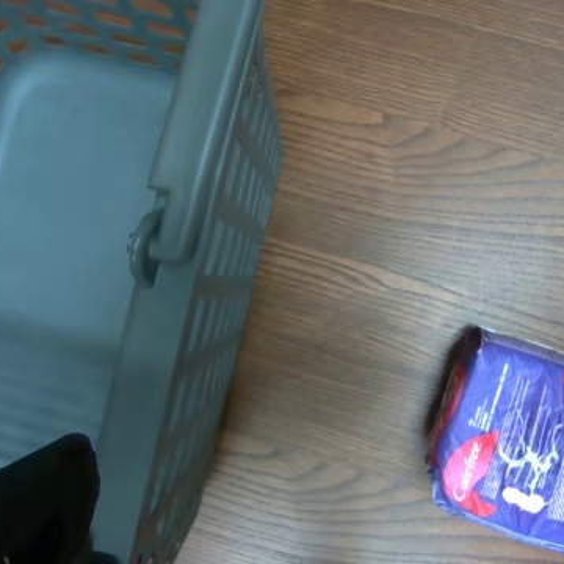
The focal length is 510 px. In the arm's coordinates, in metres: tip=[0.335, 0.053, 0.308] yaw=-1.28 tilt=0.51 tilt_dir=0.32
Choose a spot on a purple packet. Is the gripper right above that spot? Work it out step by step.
Purple packet: at (538, 408)
Where the gripper would land: (357, 345)
Error right in the image ≈ 0.124 m
Error up in the image ≈ -0.037 m
Image right, in the arm's axes = (cos(yaw), sin(yaw)) = (cos(-1.28), sin(-1.28)) = (0.287, -0.958)
Image up, in the arm's axes = (-sin(yaw), cos(yaw)) = (0.958, 0.287)
Move = error right × image right + error up × image up = 0.124 × (0.287, -0.958) + (-0.037) × (0.958, 0.287) = (0.000, -0.129) m
Target = tip + move = (0.335, 0.053) + (0.000, -0.129) = (0.335, -0.076) m
Length of the move = √(0.000² + (-0.129)²) = 0.129 m
Lined up (within 0.02 m)? 0.129 ≥ 0.02, so no
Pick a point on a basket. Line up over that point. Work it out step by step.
Basket: at (44, 107)
Where the gripper would land: (357, 345)
Error right in the image ≈ -0.262 m
Error up in the image ≈ 0.193 m
Image right, in the arm's axes = (cos(yaw), sin(yaw)) = (cos(-1.28), sin(-1.28)) = (0.287, -0.958)
Image up, in the arm's axes = (-sin(yaw), cos(yaw)) = (0.958, 0.287)
Move = error right × image right + error up × image up = -0.262 × (0.287, -0.958) + 0.193 × (0.958, 0.287) = (0.110, 0.306) m
Target = tip + move = (0.335, 0.053) + (0.110, 0.306) = (0.445, 0.359) m
Length of the move = √(0.110² + 0.306²) = 0.325 m
Lined up before the move (within 0.02 m)? 0.325 ≥ 0.02, so no
